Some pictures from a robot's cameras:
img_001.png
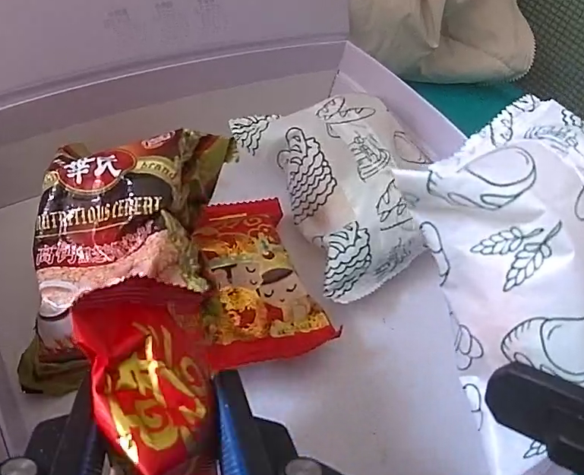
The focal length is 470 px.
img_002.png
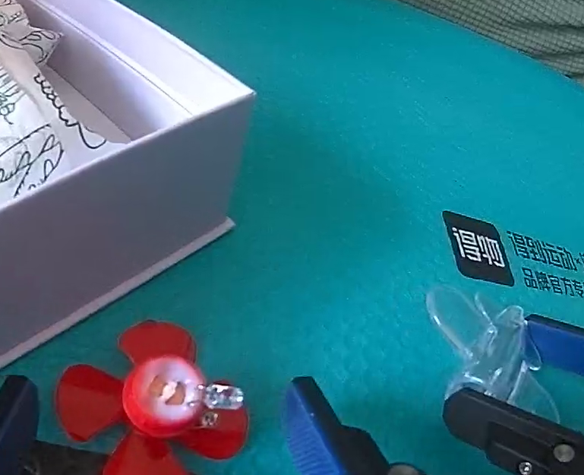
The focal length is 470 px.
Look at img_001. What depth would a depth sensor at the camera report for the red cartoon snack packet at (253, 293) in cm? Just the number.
17.3

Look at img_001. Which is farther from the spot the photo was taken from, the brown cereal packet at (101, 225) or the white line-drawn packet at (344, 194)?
white line-drawn packet

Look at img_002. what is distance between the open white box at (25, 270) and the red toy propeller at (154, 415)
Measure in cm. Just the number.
4.7

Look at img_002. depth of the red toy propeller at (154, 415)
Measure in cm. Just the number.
10.0

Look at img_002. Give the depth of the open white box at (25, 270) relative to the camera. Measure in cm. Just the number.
9.8

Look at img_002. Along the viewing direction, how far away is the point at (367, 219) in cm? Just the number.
20.3

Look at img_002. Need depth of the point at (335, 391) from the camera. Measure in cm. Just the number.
14.9

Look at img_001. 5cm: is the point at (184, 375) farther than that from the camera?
Yes

